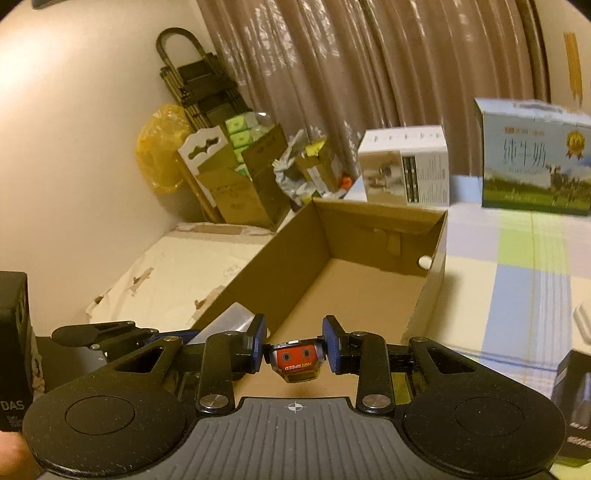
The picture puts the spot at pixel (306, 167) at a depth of 108.4 cm.
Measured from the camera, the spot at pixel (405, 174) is 49.2 cm away.
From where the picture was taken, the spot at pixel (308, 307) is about 43.1 cm away.
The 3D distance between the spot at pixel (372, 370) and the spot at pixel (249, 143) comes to 138.8 cm.
